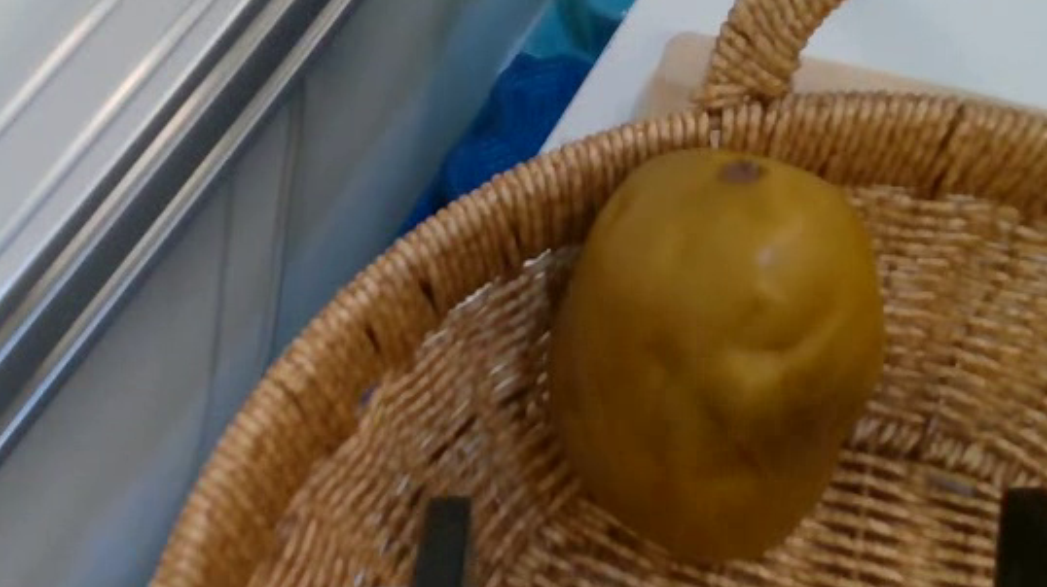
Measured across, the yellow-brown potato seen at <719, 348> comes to 62 mm.
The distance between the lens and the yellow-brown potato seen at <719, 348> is 210 mm.
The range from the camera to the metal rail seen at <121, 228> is 391 mm.
